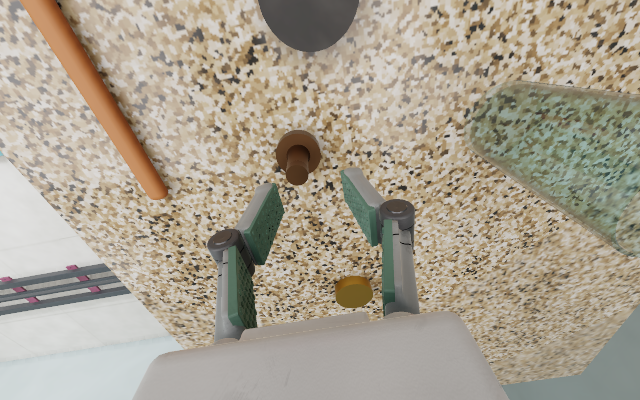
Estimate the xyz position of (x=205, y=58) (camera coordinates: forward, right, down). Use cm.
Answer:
(19.4, -9.0, -11.2)

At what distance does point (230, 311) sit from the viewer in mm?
84

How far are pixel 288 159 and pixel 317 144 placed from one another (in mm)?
32

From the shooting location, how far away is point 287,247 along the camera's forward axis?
30.3 cm

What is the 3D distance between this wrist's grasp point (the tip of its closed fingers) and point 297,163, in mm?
45

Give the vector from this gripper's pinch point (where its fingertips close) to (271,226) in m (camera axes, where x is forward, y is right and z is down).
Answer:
(-0.011, -0.024, 0.016)

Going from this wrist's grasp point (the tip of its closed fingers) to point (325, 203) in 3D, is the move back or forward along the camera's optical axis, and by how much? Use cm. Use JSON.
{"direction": "forward", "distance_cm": 11.3}

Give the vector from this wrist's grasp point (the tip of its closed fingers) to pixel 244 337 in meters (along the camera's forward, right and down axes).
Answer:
(-0.093, -0.015, 0.037)

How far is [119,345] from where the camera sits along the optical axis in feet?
6.440

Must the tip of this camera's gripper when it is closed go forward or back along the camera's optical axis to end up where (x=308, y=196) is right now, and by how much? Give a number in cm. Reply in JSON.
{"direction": "forward", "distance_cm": 10.7}

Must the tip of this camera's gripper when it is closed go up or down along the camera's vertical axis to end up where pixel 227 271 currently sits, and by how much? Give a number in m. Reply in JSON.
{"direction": "down", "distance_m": 0.030}

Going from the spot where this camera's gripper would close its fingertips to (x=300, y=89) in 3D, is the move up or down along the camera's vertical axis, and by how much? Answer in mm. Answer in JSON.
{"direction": "up", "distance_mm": 94}

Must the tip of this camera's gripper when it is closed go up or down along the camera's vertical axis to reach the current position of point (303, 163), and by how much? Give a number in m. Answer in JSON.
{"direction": "up", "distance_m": 0.029}

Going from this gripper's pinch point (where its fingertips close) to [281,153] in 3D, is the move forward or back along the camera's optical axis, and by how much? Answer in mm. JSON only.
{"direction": "forward", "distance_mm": 68}

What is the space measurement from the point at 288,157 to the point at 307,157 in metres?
0.017

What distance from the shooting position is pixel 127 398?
5.313 ft

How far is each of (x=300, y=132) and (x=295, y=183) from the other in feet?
0.174

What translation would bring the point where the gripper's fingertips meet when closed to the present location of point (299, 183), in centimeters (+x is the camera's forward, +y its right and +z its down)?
(3.9, -1.1, -1.3)

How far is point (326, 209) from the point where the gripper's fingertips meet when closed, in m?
0.119

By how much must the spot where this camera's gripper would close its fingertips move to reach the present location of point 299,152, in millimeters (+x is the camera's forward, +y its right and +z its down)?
(53, -12, -40)
